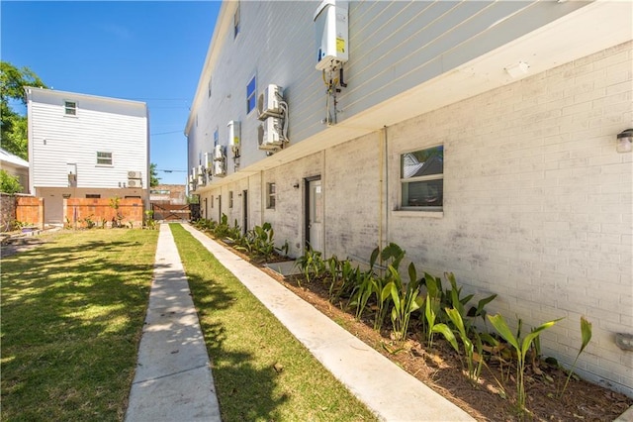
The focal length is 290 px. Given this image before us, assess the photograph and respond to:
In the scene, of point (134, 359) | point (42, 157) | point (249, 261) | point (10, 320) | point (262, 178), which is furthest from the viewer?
point (42, 157)

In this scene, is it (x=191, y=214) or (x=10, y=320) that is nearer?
(x=10, y=320)

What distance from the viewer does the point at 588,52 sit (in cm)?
248

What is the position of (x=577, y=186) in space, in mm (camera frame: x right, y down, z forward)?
(2326, -216, 2607)

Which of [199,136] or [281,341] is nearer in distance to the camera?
[281,341]

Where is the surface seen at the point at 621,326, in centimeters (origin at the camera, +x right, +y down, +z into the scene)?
(248, 94, 238)

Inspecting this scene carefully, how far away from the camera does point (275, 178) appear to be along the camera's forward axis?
9719 mm

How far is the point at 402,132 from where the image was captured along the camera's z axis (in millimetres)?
4512

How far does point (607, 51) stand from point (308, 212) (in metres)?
6.17

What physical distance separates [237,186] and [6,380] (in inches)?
460

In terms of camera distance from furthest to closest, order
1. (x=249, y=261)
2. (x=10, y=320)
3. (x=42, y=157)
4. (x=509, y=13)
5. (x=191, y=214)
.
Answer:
1. (x=191, y=214)
2. (x=42, y=157)
3. (x=249, y=261)
4. (x=10, y=320)
5. (x=509, y=13)

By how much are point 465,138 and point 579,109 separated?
110cm

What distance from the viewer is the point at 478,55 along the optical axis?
2.56m

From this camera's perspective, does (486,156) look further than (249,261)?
No

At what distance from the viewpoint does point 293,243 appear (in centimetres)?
837

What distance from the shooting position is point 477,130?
11.3 ft

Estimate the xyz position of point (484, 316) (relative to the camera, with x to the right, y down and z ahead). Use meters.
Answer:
(1.81, 1.14, 3.15)

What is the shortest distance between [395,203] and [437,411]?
301 cm

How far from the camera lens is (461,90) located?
330cm

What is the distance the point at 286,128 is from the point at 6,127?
31.1 metres

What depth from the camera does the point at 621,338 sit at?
7.72 ft

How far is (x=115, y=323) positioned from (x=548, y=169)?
17.3 ft

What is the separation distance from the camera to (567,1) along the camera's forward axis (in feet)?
6.57
